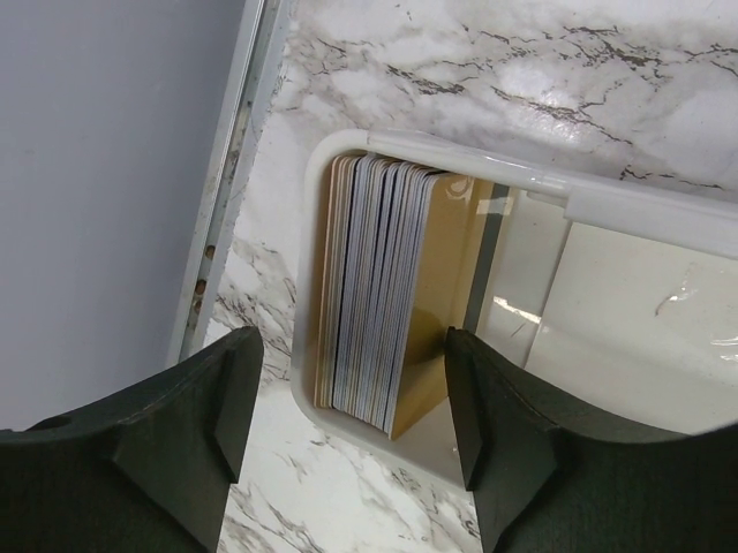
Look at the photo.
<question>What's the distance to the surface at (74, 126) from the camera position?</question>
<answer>191 mm.</answer>
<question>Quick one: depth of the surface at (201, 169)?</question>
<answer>260 mm.</answer>
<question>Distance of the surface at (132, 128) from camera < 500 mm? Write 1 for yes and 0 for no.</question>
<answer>1</answer>
